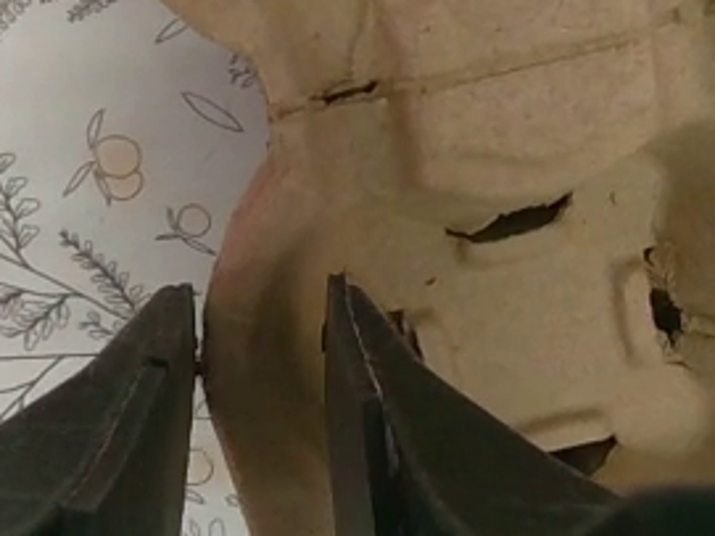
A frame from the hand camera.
Q: Relative to the camera, is pixel <639, 22> farther off than pixel <565, 484>? (yes/no)
A: Yes.
Q: Which is closer to the camera if you compare pixel <563, 217> and pixel <415, 392>? Use a full sentence.
A: Between pixel <563, 217> and pixel <415, 392>, the one that comes first in depth is pixel <415, 392>.
Q: Where along the depth axis is pixel <626, 188>, counting from the camera, in metres? Round it. Use a full sentence.
A: Seen from the camera, pixel <626, 188> lies at a depth of 0.18 m.
Q: How far back from the lens is pixel <88, 14>, in metres? Round it. Use a full sentence.
A: Relative to the camera, pixel <88, 14> sits at a depth of 0.20 m.
Q: how far away is pixel <502, 283> from the camera in this shot
I need it in metres. Round it. Use a full sentence.
A: Looking through the camera, pixel <502, 283> is about 0.19 m away.
Q: Distance, pixel <626, 188> to pixel <563, 217>, in metres? Round it. Use a full sentence.
A: Between pixel <626, 188> and pixel <563, 217>, the distance is 0.01 m.
Q: How far from pixel <565, 484> is pixel <502, 283>, in metres? Round it. Use a full sentence.
A: Going straight from pixel <502, 283> to pixel <565, 484> covers 0.10 m.
